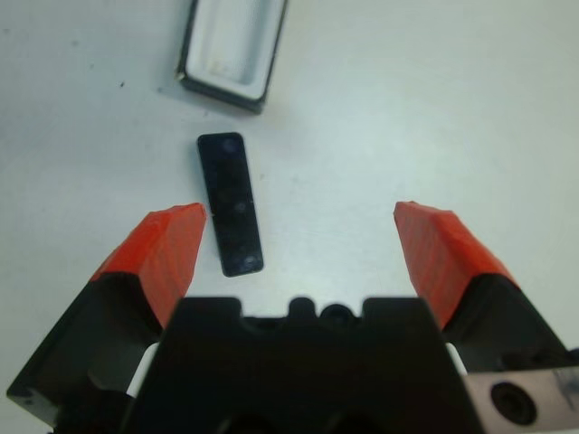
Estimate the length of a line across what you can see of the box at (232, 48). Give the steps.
Physical span: about 4.9 cm
Endpoints: (184, 37), (275, 58)
Apparent span = sqrt((275 - 184)^2 + (58 - 37)^2) = 93 px
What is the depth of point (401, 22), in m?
0.187
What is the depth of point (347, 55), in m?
0.183
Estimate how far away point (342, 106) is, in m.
0.189
